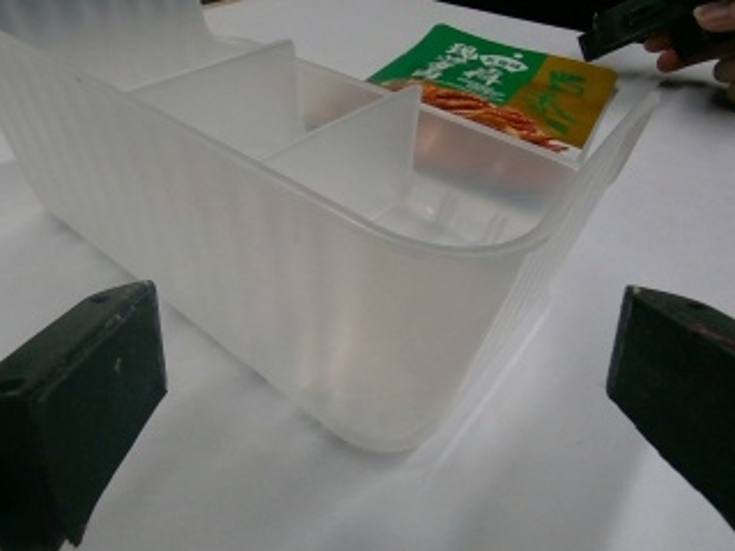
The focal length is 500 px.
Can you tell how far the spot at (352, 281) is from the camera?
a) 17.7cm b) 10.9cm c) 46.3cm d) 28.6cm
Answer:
b
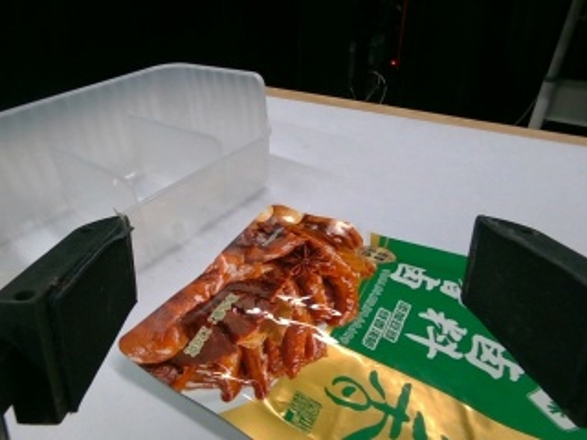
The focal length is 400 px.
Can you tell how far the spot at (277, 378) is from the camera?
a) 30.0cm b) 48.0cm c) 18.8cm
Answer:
c
